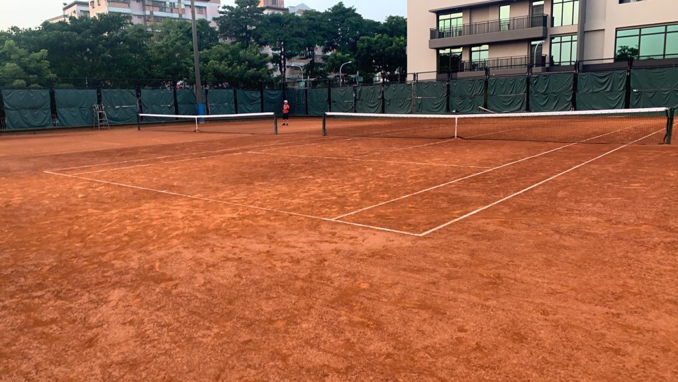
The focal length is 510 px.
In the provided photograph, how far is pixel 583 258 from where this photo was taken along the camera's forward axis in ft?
15.8

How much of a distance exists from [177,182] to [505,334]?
8011 mm

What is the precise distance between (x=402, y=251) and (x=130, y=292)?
257cm

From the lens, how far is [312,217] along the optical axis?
22.2ft

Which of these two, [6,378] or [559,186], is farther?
[559,186]

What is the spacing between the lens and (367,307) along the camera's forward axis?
3852 millimetres

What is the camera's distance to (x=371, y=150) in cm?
1482

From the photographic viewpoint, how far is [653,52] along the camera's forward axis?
119 ft

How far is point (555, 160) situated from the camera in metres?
11.7

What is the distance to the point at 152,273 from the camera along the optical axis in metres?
4.76

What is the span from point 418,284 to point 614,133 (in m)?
17.3

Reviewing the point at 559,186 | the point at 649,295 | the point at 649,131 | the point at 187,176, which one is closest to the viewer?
the point at 649,295

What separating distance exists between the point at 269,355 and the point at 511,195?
565 cm

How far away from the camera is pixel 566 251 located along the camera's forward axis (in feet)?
16.6

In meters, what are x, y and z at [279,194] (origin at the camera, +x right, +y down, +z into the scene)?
(-0.98, 0.06, 8.47)

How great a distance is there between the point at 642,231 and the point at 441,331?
11.6ft

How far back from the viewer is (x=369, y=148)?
51.3 feet

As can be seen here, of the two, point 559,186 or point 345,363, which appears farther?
point 559,186

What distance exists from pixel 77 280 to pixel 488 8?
45.2 m

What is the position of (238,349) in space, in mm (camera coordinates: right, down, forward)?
(-639, 1004, 3258)

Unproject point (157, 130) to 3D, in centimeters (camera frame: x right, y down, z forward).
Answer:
(-1033, -346, 2936)

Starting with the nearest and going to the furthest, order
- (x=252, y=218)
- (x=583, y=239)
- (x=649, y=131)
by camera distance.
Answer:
(x=583, y=239)
(x=252, y=218)
(x=649, y=131)

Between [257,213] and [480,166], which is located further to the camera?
[480,166]
